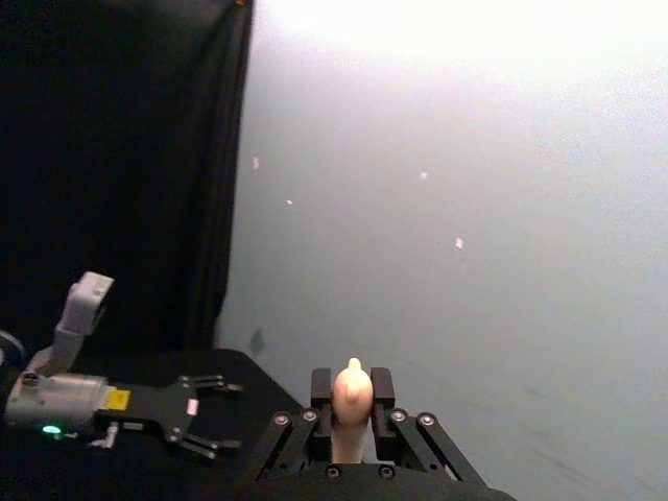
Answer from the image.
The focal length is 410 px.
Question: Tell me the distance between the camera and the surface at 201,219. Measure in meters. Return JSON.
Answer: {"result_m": 1.040}

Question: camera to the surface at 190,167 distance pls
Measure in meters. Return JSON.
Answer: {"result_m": 1.024}

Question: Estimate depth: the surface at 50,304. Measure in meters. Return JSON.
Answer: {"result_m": 0.896}

